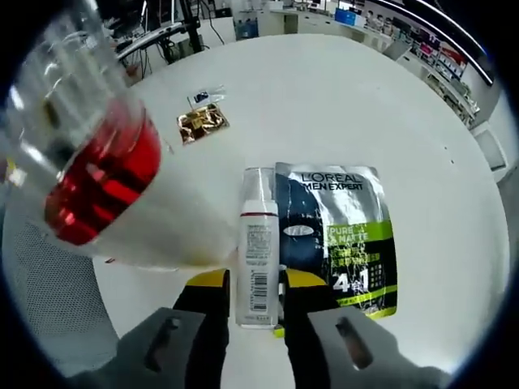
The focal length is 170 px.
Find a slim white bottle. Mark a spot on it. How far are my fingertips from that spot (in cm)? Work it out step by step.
Where the fingertips would meet: at (271, 264), depth ≈ 12.8 cm
Slim white bottle: at (259, 250), depth ≈ 10.9 cm
Ahead = object depth − fingertip depth = 10.9 − 12.8 = -1.9 cm
Right of the fingertips ≈ -1.0 cm
Down from the fingertips ≈ -1.8 cm
Distance = √(ahead² + right² + down²) = √((-1.9)² + (-1.0)² + (-1.8)²) = 2.8 cm
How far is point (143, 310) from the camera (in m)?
0.110
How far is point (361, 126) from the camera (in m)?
0.192
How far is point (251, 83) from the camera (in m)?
0.249
